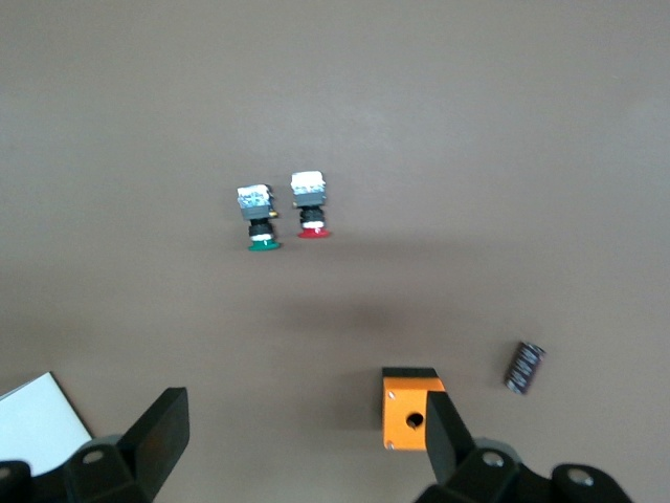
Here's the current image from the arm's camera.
1. For this image, is the camera closer to the surface at x=526, y=73 or not, when compared with the surface at x=343, y=384? Return a boolean.
true
2. Which object has the greater depth, the surface at x=245, y=304 or the surface at x=468, y=477?
surface at x=245, y=304
3. In this picture, how far from the camera is the surface at x=525, y=297? Measure in mm. Digits only.
518
4. What depth does the camera see the surface at x=322, y=209 at? Measure in mm. Digits only.
506
5. So is the surface at x=140, y=378 further from the camera than 300 mm, would you say? Return a boolean.
true
